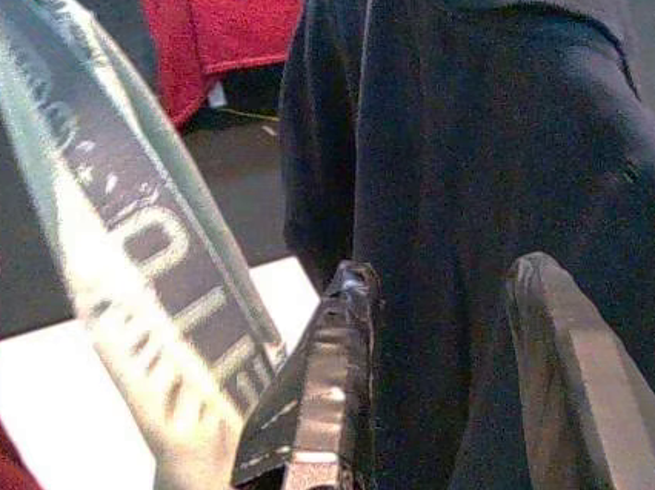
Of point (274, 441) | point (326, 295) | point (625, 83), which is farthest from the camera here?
point (625, 83)

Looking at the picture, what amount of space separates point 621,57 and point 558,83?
1.9 cm

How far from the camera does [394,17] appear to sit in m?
0.250

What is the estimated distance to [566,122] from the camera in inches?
6.47

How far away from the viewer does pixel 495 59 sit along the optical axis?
7.48 inches

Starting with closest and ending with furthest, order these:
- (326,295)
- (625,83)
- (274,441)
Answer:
1. (274,441)
2. (326,295)
3. (625,83)

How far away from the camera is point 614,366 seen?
0.231 ft

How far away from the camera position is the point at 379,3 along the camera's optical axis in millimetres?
254

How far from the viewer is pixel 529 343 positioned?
86 mm

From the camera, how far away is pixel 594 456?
63mm

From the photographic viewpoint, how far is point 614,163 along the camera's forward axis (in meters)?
0.151

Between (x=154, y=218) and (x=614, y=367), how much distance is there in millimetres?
160

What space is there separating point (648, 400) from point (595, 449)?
0.010 metres

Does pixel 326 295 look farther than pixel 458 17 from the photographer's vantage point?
No

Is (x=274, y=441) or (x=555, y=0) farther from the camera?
(x=555, y=0)

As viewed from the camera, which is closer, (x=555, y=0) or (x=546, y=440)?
(x=546, y=440)

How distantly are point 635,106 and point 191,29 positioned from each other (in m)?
1.370

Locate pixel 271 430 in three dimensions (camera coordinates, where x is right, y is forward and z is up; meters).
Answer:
(-0.006, 0.070, -0.020)

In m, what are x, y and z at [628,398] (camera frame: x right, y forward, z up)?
(0.033, 0.067, -0.017)

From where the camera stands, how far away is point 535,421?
0.261ft

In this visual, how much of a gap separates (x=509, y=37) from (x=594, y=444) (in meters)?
0.147

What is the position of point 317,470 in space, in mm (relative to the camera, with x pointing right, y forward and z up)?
(-1, 65, -23)
